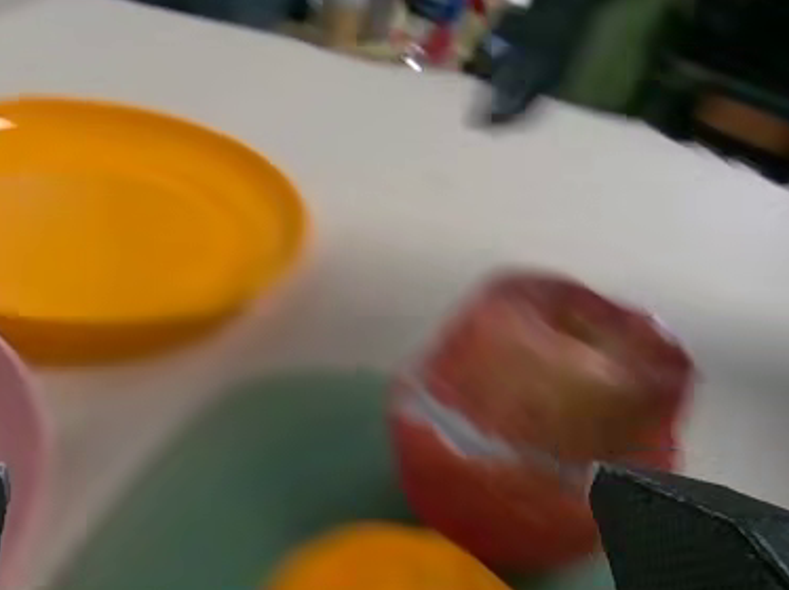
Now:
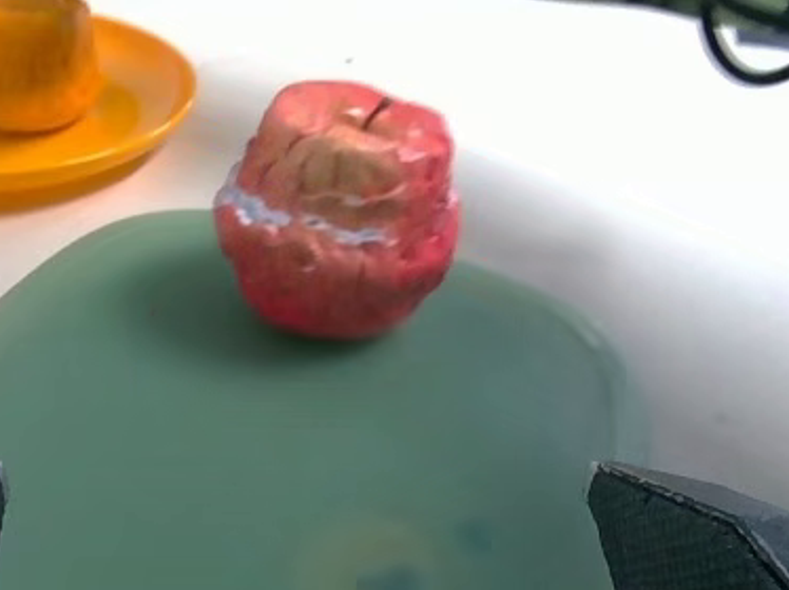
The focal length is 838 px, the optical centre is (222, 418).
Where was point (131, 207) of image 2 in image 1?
[247, 363]
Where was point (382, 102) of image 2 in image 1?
[611, 313]
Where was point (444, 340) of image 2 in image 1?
hidden
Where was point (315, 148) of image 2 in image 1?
[549, 372]
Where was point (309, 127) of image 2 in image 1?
[539, 344]
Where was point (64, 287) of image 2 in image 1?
[190, 476]
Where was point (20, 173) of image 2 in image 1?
[131, 325]
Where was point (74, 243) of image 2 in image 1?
[193, 413]
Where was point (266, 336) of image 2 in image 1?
hidden
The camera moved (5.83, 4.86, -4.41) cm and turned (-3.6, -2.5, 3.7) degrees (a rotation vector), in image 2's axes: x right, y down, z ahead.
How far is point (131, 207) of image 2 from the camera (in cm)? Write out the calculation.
In image 1: (247, 363)
Lens distortion: small
With the camera's turn undone = (247, 363) rotated by (3.6, 2.5, -3.7) degrees = (279, 307)
Shift in x = 279 - 131 = 148 px
Pixels from centre = 279 - 222 = 57 px
Depth = (focal length × move right - pixels from centre × move ahead) / shift = (838 × 5.83 - 57 × (-4.41)) / 148 = (4885.54 - (-251.37)) / 148 = 5136.91 / 148 = 34.7 cm
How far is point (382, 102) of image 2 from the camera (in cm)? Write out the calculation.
In image 1: (611, 313)
Lens distortion: small
With the camera's turn undone = (611, 313) rotated by (3.6, 2.5, -3.7) degrees = (651, 229)
Shift in x = 651 - 382 = 269 px
Pixels from centre = 651 - 222 = 429 px
Depth = (focal length × move right - pixels from centre × move ahead) / shift = (838 × 5.83 - 429 × (-4.41)) / 269 = (4885.54 - (-1891.89)) / 269 = 6777.43 / 269 = 25.2 cm
